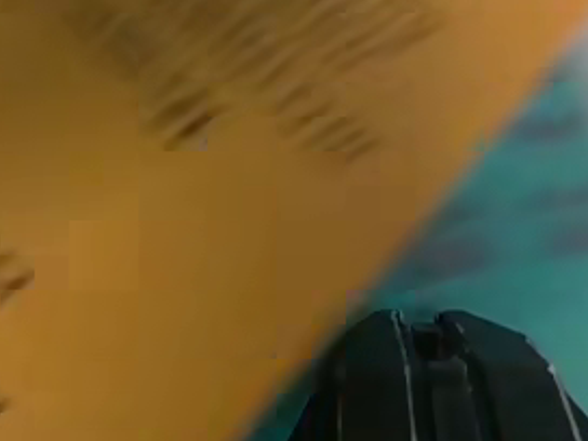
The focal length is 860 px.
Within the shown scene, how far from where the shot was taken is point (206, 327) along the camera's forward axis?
0.073 meters

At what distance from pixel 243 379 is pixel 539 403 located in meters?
0.026

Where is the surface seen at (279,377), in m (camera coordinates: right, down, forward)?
(-0.001, 0.014, 0.076)

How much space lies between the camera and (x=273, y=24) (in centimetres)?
8.0

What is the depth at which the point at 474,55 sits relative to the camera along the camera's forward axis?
0.279 feet

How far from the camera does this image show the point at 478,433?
0.068m

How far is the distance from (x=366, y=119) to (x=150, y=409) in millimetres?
33

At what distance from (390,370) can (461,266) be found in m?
0.026

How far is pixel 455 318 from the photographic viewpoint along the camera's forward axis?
0.076 metres

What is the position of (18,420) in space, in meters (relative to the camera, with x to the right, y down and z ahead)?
(-0.022, 0.016, 0.069)

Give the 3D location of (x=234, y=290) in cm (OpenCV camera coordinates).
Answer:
(-0.5, 0.6, 7.4)

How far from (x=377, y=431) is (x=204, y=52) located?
3.7 centimetres

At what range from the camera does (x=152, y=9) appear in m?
0.076

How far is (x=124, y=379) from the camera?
0.072 m

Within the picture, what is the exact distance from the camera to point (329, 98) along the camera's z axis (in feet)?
0.262

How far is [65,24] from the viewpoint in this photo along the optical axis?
0.074 m
